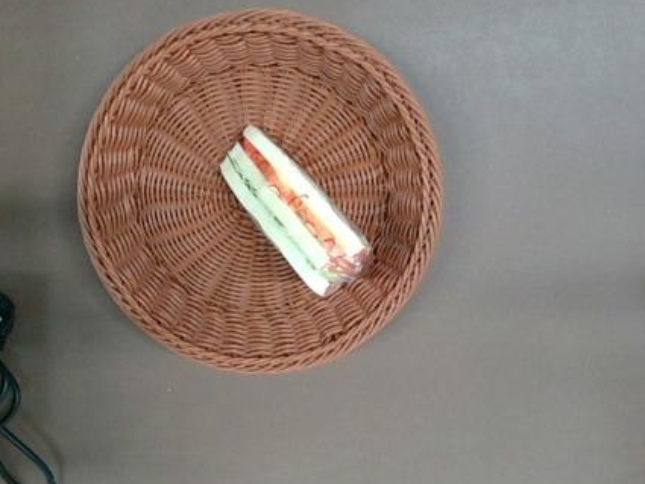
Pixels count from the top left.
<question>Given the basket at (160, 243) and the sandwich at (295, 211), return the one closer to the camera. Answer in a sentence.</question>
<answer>Weighing the basket at (160, 243) against the sandwich at (295, 211) for camera distance, the nearer is the sandwich.</answer>
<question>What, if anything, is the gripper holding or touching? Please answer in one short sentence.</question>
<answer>No gripper is visible in the photo, and nothing is seen being held or touched by one.</answer>
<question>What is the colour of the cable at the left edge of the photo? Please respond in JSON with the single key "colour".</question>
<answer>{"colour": "black"}</answer>
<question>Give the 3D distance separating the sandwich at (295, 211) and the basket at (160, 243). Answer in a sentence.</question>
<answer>The distance separating the sandwich at (295, 211) and the basket at (160, 243) is roughly 152 mm.</answer>
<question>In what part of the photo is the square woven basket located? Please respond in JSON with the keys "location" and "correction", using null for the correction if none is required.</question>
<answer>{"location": "left of centre", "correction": "The woven basket is round, not square."}</answer>
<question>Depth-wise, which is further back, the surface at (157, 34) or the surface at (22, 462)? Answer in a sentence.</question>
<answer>When the surface at (157, 34) and the surface at (22, 462) are compared by camera distance, the farther is the surface at (22, 462).</answer>
